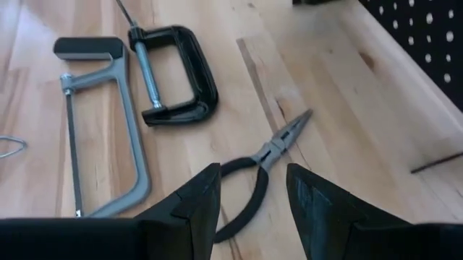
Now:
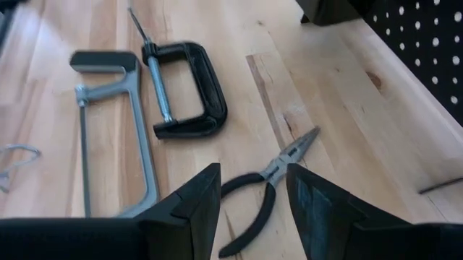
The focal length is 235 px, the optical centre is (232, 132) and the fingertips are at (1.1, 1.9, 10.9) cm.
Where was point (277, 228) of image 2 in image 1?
[270, 211]
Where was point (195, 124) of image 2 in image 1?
[185, 110]
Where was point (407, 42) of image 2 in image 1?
[400, 20]
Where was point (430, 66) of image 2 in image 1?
[423, 44]
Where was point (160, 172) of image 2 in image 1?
[150, 160]
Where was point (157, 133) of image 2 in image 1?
[146, 121]
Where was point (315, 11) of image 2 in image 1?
out of view
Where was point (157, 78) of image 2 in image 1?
[145, 64]
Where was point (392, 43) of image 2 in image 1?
[385, 22]
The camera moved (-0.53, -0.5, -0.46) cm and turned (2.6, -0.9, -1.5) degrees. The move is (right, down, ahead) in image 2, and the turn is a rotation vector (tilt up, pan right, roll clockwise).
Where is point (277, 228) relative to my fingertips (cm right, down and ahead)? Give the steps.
Match in image 1: (270, 211)
Lens distortion: small
Without the rotation = (270, 211) rotated by (-2.6, 0.9, 1.5) degrees = (272, 224)
Shift in x = 272 - 277 = -5 px, too small to triangulate
Depth by eye ≈ 20.8 cm
Right of the camera = (x - centre x) · depth / focal length = (277 - 232) · 20.8 / 235 = 4.0 cm
Down from the camera = (y - centre y) · depth / focal length = (228 - 132) · 20.8 / 235 = 8.5 cm
From the fingertips = (right, down, depth) - fingertips = (4.0, 8.5, 20.8) - (1.1, 1.9, 10.9) = (2.9, 6.6, 9.9) cm
If I closed now, would that point be between the fingertips? no
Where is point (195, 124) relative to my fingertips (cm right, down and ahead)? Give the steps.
Match in image 1: (185, 110)
Lens distortion: small
Without the rotation = (185, 110) rotated by (-2.6, 0.9, 1.5) degrees = (189, 120)
Shift in x = 189 - 195 = -6 px, too small to triangulate
Depth by eye ≈ 25.4 cm
Right of the camera = (x - centre x) · depth / focal length = (195 - 232) · 25.4 / 235 = -4.0 cm
Down from the camera = (y - centre y) · depth / focal length = (124 - 132) · 25.4 / 235 = -0.9 cm
From the fingertips = (right, down, depth) - fingertips = (-4.0, -0.9, 25.4) - (1.1, 1.9, 10.9) = (-5.1, -2.8, 14.5) cm
If I closed now, would that point be between the fingertips? no
